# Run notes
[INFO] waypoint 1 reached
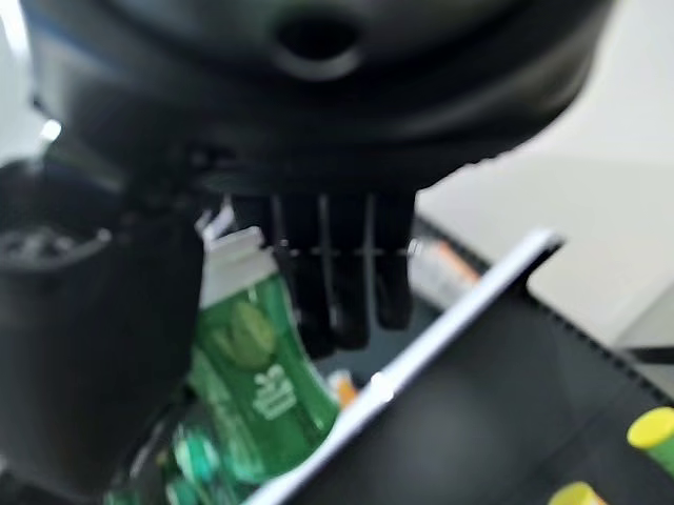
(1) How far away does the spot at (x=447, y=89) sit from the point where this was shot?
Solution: That's 5 cm.
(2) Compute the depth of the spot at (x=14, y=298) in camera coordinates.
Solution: 4 cm or so.
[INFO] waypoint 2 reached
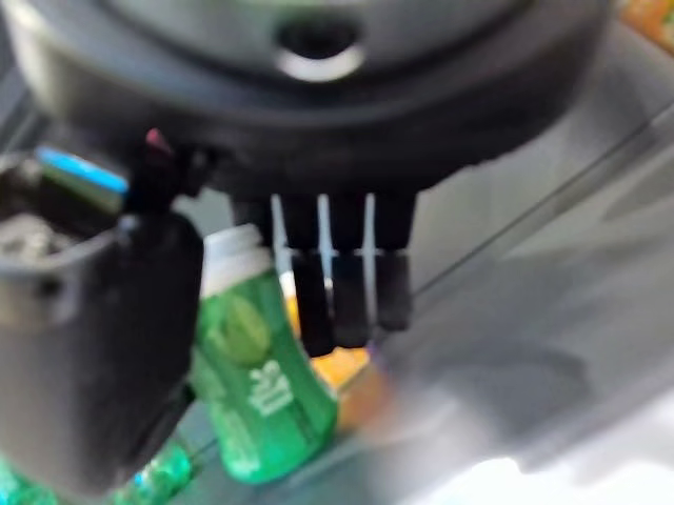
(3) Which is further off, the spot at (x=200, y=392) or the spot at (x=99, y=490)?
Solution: The spot at (x=200, y=392) is deeper.
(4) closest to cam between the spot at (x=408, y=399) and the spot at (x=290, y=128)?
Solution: The spot at (x=290, y=128) is the nearer one.
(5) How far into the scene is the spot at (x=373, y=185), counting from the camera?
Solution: About 7 cm.
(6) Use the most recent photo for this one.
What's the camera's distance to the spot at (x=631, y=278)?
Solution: Roughly 7 cm from the viewpoint.
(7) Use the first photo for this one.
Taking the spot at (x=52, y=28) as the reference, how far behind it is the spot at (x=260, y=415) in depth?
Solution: Around 5 cm, I think.
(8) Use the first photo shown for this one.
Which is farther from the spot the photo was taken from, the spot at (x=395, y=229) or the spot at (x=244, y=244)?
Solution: I think the spot at (x=395, y=229).
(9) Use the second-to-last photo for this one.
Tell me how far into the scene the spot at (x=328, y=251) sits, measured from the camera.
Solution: Somewhere near 11 cm.
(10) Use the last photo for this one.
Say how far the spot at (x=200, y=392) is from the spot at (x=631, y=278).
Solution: Just about 10 cm.
